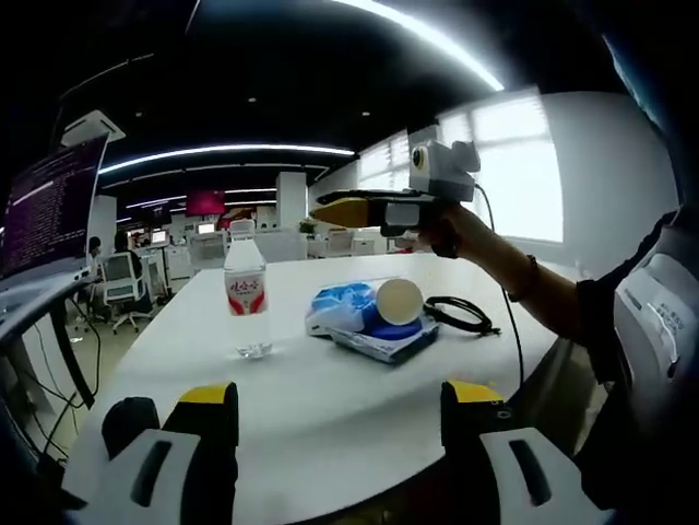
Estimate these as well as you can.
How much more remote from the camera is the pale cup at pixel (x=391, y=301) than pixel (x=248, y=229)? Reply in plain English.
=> By about 9.0 centimeters.
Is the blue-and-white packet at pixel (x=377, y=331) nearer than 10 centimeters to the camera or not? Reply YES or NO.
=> NO
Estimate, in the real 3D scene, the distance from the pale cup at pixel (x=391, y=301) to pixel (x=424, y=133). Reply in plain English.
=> It comes to 357.4 centimeters.
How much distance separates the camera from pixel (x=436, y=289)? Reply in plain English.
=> About 61.7 centimeters from the camera.
